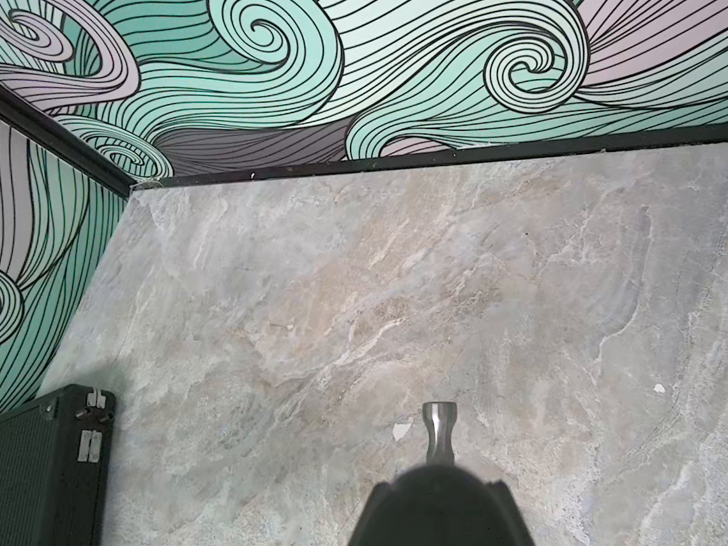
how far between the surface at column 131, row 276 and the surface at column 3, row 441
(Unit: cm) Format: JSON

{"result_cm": 23.6}

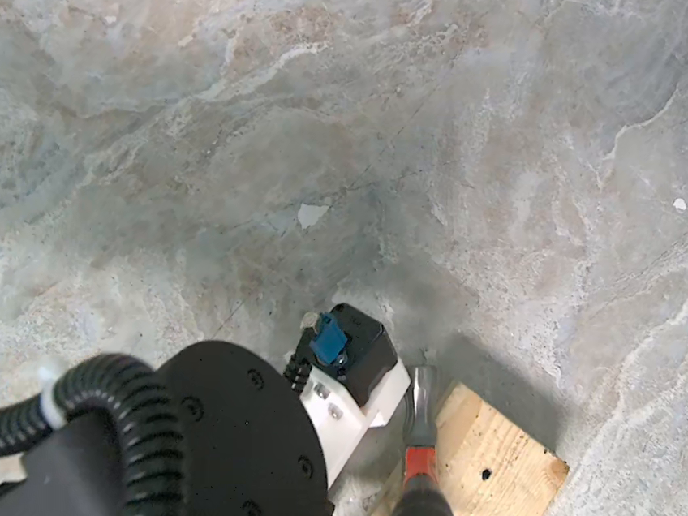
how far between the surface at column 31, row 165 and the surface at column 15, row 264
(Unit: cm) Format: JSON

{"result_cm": 6.3}

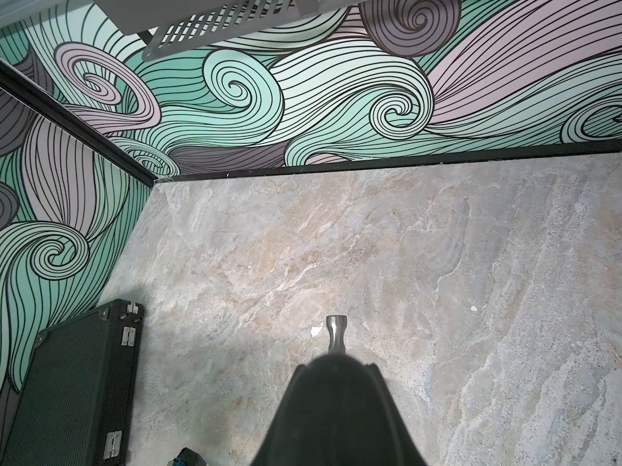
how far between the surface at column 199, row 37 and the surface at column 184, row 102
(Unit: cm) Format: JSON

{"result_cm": 33.1}

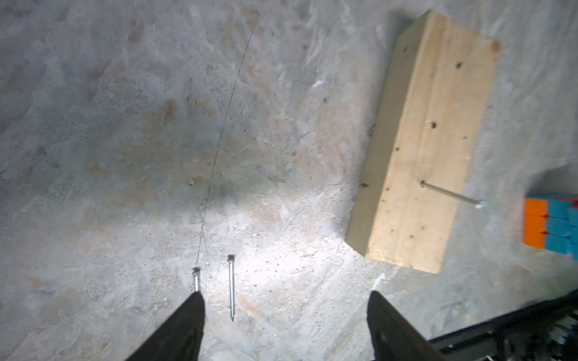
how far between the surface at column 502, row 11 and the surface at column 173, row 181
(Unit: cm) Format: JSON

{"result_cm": 38.6}

